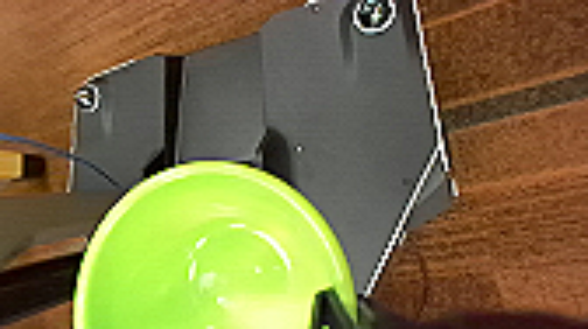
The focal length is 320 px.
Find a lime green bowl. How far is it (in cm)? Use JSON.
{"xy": [215, 253], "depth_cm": 16.8}
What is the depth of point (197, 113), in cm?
56.9
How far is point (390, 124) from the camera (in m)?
0.407
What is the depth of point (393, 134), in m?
0.403
